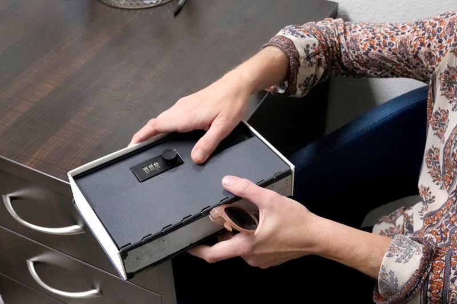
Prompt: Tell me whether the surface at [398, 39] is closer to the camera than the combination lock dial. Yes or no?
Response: No.

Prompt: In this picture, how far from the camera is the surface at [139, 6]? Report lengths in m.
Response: Its depth is about 1.383m.

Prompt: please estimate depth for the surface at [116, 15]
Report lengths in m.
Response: It's 1.377m away.

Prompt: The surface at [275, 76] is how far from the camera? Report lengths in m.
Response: It's about 1.185m away.

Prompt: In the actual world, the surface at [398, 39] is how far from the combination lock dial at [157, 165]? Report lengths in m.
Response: Straight line: 0.417m.

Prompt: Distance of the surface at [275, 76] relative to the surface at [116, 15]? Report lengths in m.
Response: About 0.343m, straight-line.

